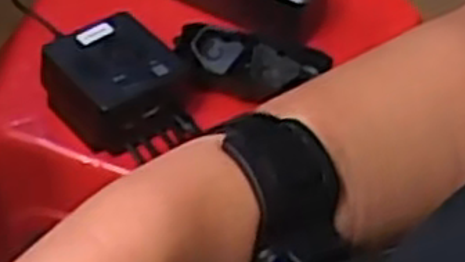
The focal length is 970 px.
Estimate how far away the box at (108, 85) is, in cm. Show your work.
Edge pixels: (88, 25), (136, 157)
Physical span ≈ 9.5 cm
Span in the image = sqrt((136 - 88)^2 + (157 - 25)^2) = 140 px
Depth = focal length * physical span / span in the image = 970 * 9.5 / 140 = 65.8 cm
